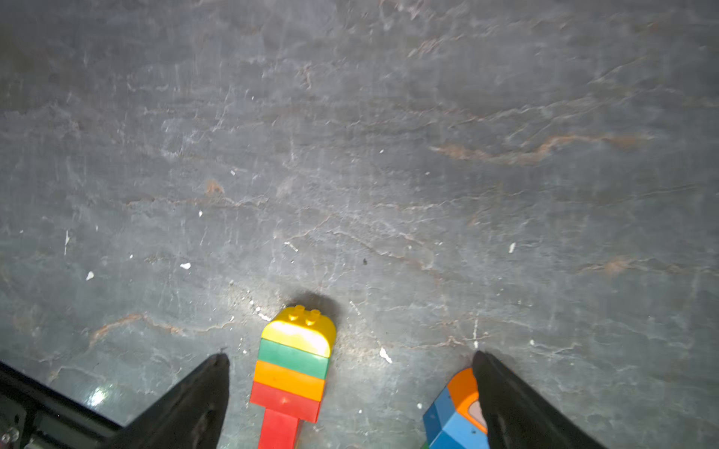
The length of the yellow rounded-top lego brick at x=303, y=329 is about 58 millimetres.
